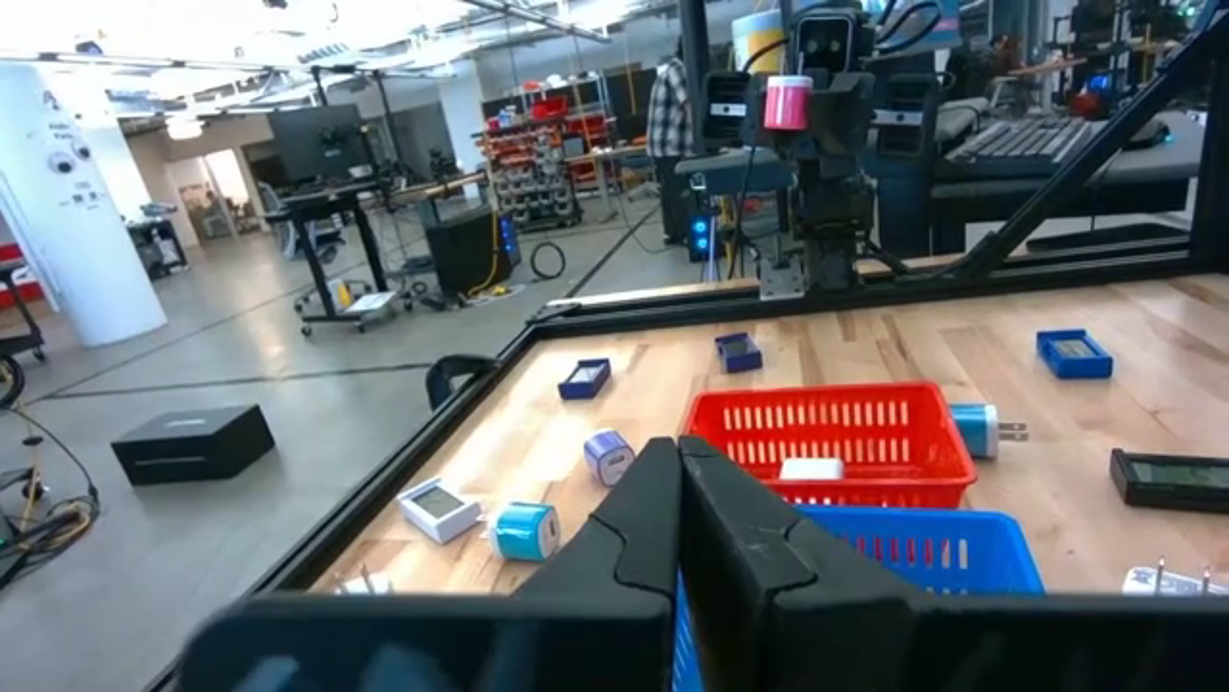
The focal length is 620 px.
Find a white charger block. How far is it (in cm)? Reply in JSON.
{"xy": [433, 506], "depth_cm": 43.9}
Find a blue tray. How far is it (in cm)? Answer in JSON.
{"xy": [980, 537], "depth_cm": 26.4}
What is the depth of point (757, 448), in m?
0.420
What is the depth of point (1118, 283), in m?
0.619
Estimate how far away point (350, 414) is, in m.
2.868
